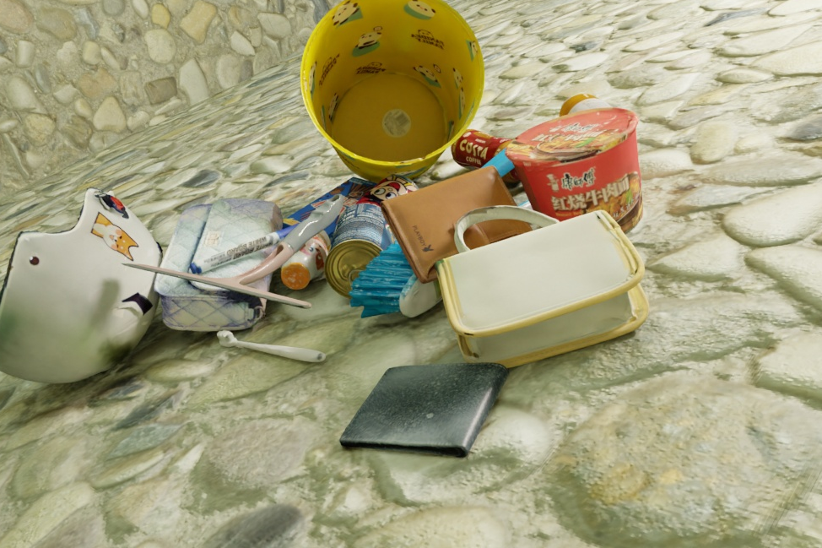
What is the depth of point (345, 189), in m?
1.083
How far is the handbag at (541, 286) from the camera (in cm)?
69.5
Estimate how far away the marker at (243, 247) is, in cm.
91.3
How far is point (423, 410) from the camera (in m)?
0.622
